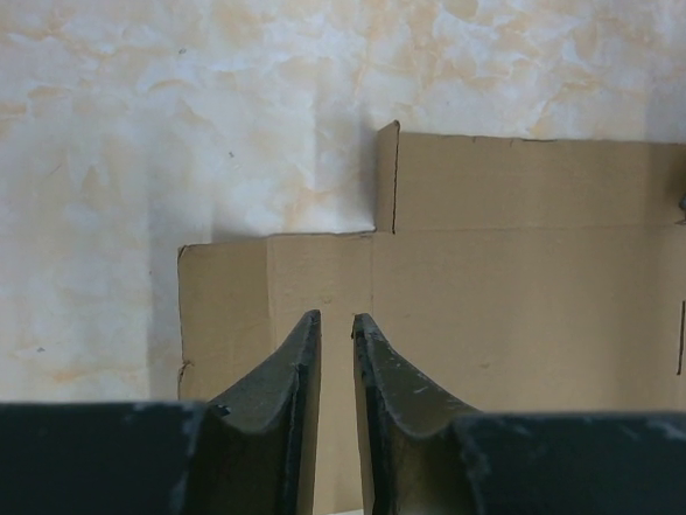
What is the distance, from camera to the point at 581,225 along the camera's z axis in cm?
32.1

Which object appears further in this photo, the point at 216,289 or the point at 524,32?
the point at 524,32

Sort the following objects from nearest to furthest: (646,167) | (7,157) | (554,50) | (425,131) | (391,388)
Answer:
1. (391,388)
2. (7,157)
3. (425,131)
4. (554,50)
5. (646,167)

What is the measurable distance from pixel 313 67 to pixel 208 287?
0.456 feet

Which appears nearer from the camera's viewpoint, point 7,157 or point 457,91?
point 7,157

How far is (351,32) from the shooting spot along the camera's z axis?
26.6 centimetres

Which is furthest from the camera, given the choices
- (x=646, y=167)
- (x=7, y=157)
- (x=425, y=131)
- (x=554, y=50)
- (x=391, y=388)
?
(x=646, y=167)

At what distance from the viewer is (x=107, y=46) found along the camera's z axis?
233 millimetres

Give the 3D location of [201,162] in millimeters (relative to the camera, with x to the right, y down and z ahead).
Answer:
(-78, -52, 250)

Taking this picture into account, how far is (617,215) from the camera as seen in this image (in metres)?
0.329

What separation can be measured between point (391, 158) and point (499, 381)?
0.170m

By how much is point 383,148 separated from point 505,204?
3.66 inches

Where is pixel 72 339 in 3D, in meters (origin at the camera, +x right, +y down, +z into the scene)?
(-0.145, 0.044, 0.240)

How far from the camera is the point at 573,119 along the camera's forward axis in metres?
0.312

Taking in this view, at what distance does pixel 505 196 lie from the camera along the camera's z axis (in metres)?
0.303

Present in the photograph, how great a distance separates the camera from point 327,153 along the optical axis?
268 millimetres

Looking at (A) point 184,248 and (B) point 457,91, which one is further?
(B) point 457,91

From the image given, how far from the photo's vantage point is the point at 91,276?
24.0 centimetres

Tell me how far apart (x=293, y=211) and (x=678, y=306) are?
311mm

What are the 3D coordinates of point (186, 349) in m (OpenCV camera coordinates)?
(-0.089, 0.052, 0.256)

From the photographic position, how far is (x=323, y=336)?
0.277m

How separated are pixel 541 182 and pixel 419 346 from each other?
0.138 metres

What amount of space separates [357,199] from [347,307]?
0.066 metres
